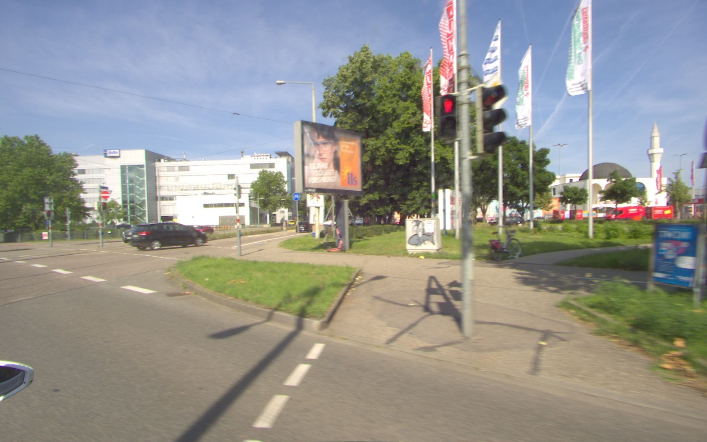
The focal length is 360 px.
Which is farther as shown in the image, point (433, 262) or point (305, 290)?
point (433, 262)

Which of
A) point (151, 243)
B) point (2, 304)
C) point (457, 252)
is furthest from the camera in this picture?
point (151, 243)

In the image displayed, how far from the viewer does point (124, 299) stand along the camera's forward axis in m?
7.67

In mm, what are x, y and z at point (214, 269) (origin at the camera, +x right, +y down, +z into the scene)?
(-3943, 1148, 10257)

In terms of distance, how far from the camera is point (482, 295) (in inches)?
277

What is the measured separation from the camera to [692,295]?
4649 mm

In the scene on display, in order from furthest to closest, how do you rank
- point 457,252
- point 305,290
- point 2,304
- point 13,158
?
point 13,158
point 457,252
point 2,304
point 305,290

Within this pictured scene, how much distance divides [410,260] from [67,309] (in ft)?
30.6

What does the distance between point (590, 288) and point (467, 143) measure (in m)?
4.86

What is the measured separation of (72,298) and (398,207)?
1473 inches

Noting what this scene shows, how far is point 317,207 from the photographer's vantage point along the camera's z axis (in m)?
25.1

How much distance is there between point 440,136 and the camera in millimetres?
4793

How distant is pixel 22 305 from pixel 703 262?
1158 cm

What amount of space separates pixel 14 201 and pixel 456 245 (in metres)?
65.6

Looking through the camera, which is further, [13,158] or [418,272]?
[13,158]

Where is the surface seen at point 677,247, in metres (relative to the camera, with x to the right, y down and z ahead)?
(4.75, 0.28, 5.30)

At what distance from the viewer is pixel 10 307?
6979 millimetres

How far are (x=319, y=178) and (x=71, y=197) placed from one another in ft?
197

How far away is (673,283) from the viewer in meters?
5.33

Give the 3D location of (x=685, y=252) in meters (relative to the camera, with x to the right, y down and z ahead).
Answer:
(4.78, 0.33, 5.20)

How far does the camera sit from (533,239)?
18428mm

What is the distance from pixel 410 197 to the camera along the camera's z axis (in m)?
41.8
